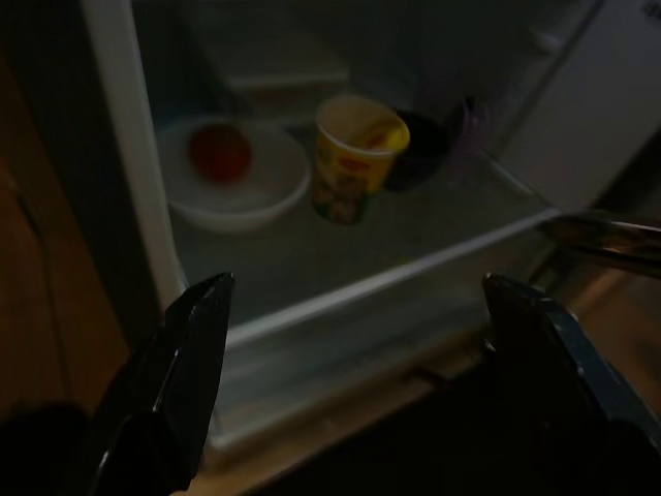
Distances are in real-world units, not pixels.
[request] Say how far the point at 273,462 is from the point at 203,381.
[reply] The distance is about 53.6 centimetres.
[request] Say how far the point at 430,120 is from the point at 44,117.
[reply] The distance is about 40.9 centimetres.
[request] Say how far the point at 75,208 is from the point at 72,51.
[reply] The distance is about 7.1 centimetres.
[request] How far does the camera sit from the point at 161,343?
[reply] Estimated at 7.6 centimetres.
[request] Pick the farther one: the point at 72,51 or the point at 75,208.
[reply] That's the point at 75,208.
[request] farther from camera: the point at 203,381 or the point at 430,120?
[reply] The point at 430,120.
[request] So how far away from us is the point at 273,462 in this picture?
[reply] Maybe 54.9 centimetres.
